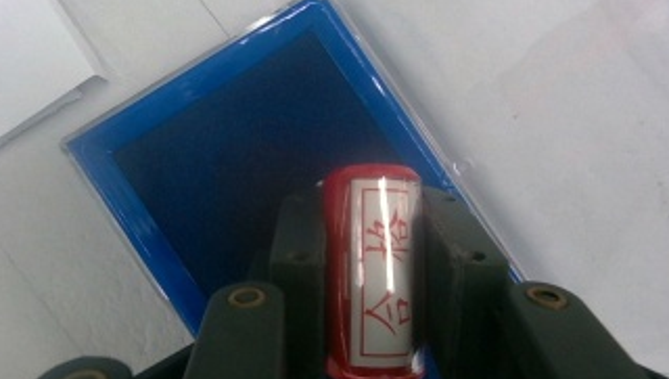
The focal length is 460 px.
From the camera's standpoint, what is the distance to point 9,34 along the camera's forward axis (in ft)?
0.440

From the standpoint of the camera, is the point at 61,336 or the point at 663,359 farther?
the point at 663,359

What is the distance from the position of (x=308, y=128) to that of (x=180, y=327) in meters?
0.069

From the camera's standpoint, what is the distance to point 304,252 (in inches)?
3.07

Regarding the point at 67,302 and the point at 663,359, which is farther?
the point at 663,359

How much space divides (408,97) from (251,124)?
0.174 ft

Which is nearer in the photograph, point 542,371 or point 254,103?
point 542,371

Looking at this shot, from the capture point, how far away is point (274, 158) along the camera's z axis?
0.126 meters

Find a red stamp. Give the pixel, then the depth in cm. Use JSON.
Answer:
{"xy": [377, 273], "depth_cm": 8.7}

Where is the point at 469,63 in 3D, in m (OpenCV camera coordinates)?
(0.045, -0.042, 0.152)

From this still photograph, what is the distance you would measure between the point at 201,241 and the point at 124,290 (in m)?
0.032

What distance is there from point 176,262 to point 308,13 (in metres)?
0.078

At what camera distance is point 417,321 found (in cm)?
8.8

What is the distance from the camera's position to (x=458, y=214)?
0.090 m

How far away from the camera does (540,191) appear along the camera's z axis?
0.492 feet

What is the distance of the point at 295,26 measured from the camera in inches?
5.10

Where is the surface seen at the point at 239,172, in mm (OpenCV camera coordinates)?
(-26, -5, 124)

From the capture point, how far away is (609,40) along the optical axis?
0.159 m
